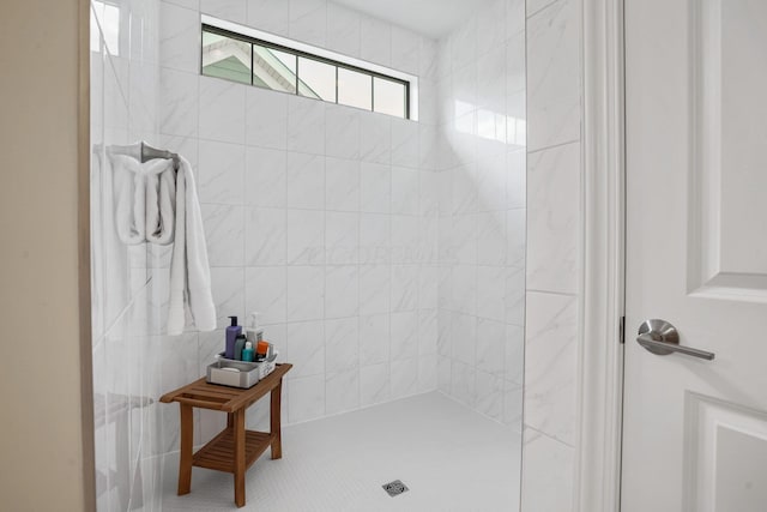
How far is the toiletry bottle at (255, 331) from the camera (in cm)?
193.0
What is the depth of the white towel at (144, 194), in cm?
96.6
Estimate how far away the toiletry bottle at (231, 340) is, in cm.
186.4
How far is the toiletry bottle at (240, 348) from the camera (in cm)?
186.0
